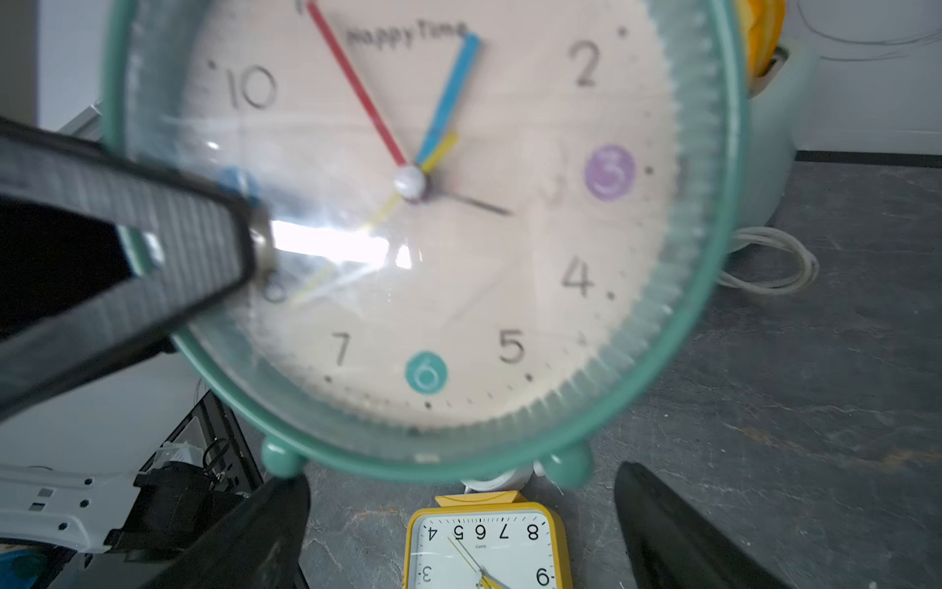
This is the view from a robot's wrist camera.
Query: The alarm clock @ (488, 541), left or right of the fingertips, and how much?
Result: 2.4 cm to the right.
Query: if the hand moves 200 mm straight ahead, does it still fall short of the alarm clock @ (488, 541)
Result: No.
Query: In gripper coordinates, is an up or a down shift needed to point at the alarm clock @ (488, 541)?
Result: Down.
